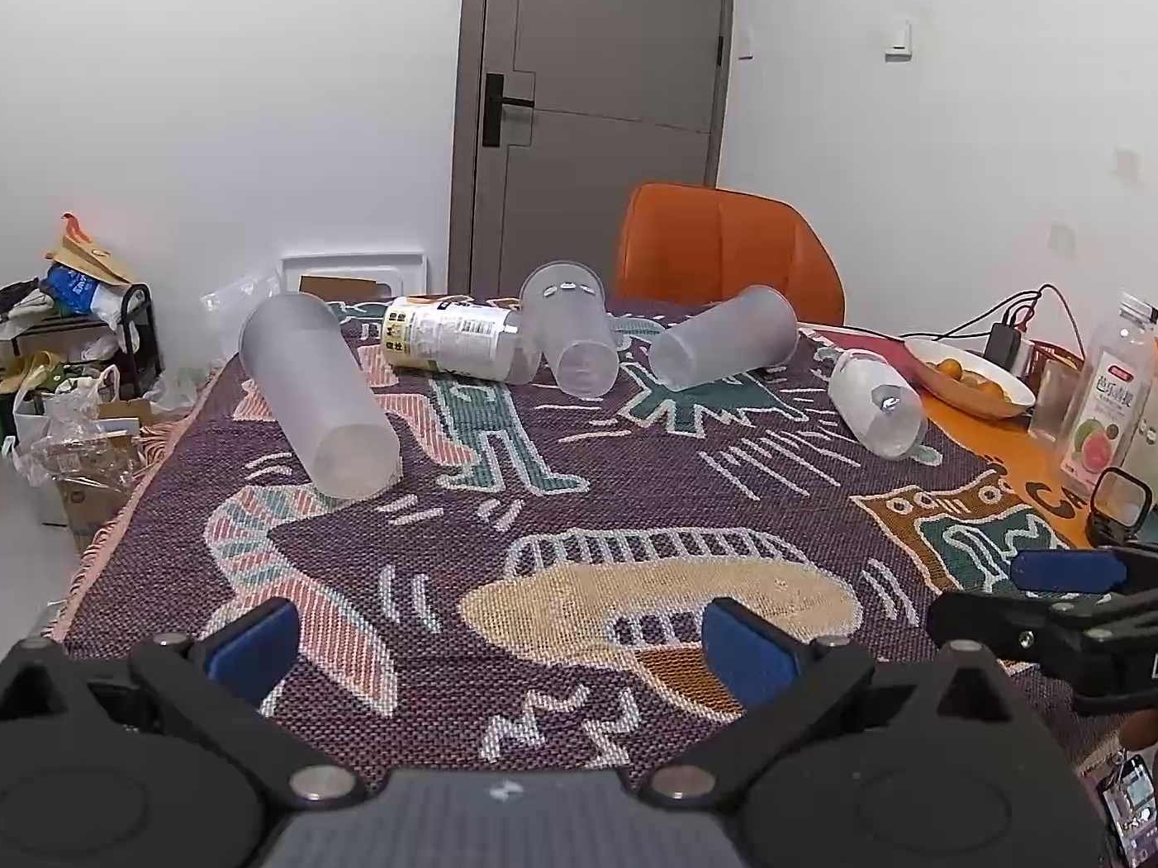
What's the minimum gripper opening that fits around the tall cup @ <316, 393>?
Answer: The width of the tall cup @ <316, 393> is 6.3cm.
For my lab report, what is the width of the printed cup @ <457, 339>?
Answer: Width-wise, the printed cup @ <457, 339> comes in at 6.4cm.
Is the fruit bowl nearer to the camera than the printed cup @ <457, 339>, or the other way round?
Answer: Comparing the printed cup @ <457, 339> with the fruit bowl, the nearer to the camera is the printed cup.
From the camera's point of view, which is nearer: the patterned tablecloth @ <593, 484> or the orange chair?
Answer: Looking at the patterned tablecloth and the orange chair, the camera sits closer to the patterned tablecloth.
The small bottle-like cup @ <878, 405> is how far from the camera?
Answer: The camera is separated from the small bottle-like cup @ <878, 405> by 43.1cm.
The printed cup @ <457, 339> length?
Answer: End to end, the printed cup @ <457, 339> spans about 12.9cm.
